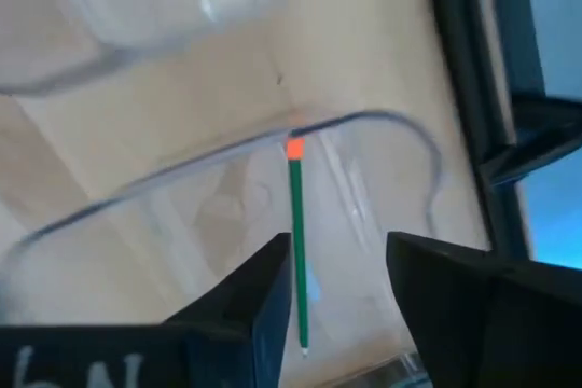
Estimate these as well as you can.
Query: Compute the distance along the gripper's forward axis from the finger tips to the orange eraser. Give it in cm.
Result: 13.1
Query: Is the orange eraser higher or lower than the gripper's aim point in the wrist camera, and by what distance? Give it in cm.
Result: up 0.4
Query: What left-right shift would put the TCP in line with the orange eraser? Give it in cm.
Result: left 1.5
